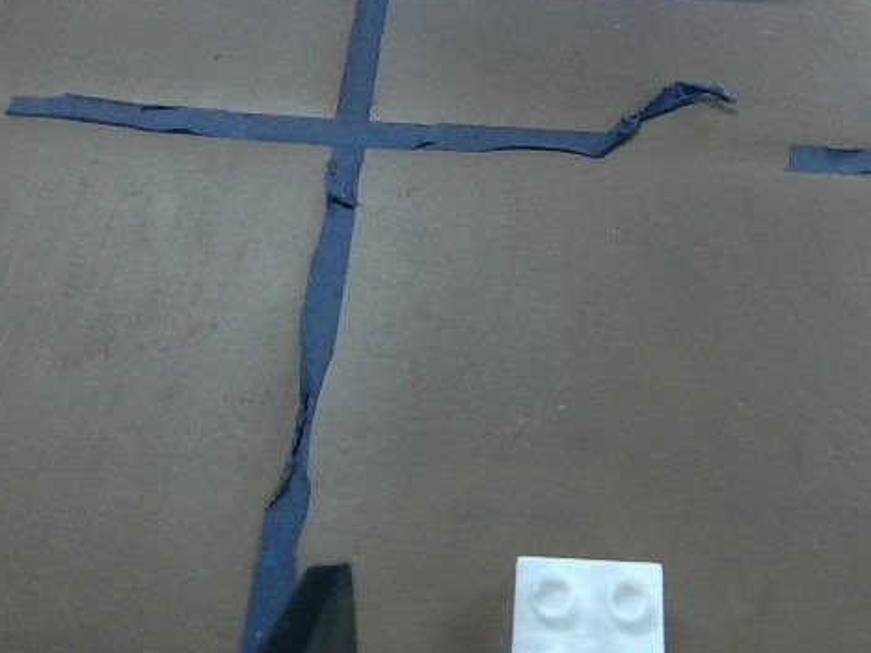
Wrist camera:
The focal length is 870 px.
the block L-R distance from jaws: 0.3 cm left
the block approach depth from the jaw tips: 1.9 cm
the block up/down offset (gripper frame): 1.7 cm down
